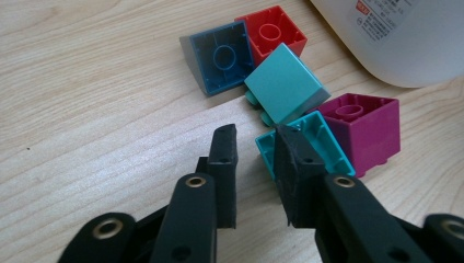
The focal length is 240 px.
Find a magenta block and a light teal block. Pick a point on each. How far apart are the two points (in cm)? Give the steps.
Magenta block: pixel (363, 128), depth ≈ 10.8 cm
Light teal block: pixel (285, 82), depth ≈ 12.0 cm
Offset across the image ≈ 4.1 cm
Depth offset = 12.0 − 10.8 = 1.2 cm
Total distance = √(offset across the image² + depth offset²) = √(4.1² + 1.2²) = 4.3 cm
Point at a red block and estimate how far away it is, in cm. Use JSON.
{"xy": [270, 35], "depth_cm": 14.3}
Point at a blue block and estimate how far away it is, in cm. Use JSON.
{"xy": [221, 58], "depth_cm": 13.0}
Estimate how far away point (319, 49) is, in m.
0.163
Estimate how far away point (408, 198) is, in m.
0.125
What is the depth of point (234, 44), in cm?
12.9
